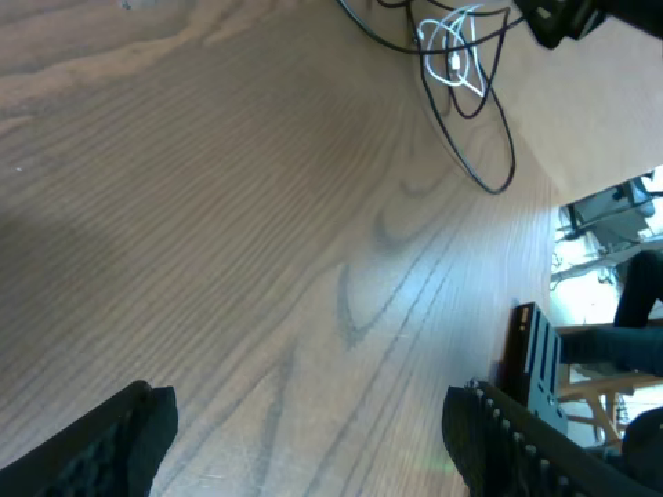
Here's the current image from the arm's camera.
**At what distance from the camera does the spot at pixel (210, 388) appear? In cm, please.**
Around 22.6 cm.

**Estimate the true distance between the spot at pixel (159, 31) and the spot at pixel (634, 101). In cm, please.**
Around 70.6 cm.

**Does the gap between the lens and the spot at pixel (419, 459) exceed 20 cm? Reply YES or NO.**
YES.

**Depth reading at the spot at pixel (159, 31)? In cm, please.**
Around 28.5 cm.

